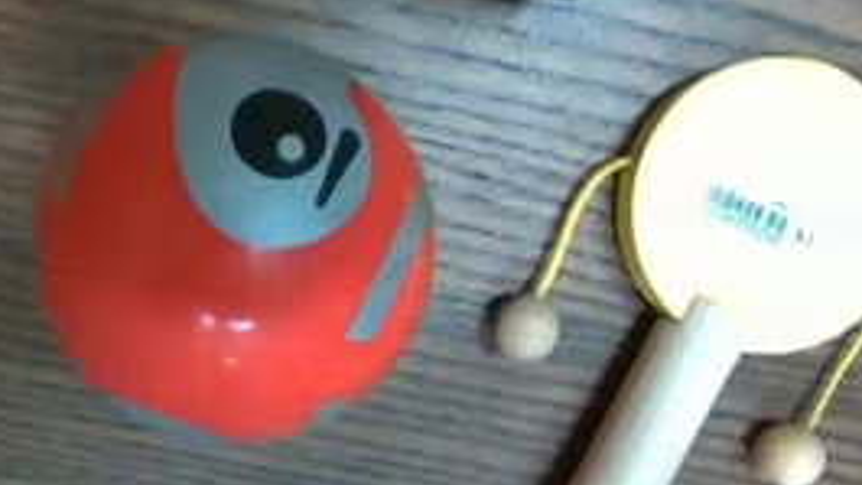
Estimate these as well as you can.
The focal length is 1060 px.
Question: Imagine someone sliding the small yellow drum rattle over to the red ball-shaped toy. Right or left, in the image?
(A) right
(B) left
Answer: (B)

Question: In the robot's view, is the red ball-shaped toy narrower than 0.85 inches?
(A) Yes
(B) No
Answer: (B)

